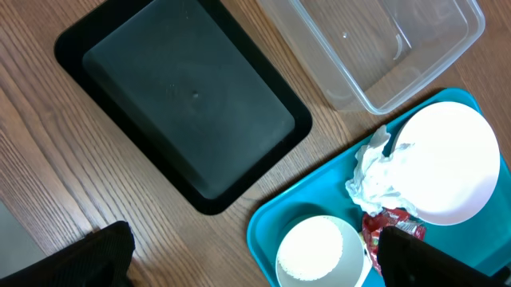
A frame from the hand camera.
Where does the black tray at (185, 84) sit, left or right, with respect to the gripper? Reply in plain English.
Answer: With the gripper as reference, the black tray at (185, 84) sits to the left.
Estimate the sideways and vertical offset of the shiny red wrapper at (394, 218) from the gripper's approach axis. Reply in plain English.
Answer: In the end effector's frame, pointing the fingers straight at the shiny red wrapper at (394, 218) calls for a shift of 19.6 cm right and 18.3 cm down.
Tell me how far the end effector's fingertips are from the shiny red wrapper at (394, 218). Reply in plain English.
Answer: Right now, the shiny red wrapper at (394, 218) is 34.3 cm from the gripper tips.
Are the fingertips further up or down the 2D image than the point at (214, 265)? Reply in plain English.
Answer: The fingertips are further up in the 2D image.
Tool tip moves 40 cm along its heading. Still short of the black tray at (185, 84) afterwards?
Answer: no
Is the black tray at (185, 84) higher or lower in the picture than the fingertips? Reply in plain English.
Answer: The black tray at (185, 84) is higher in the picture.
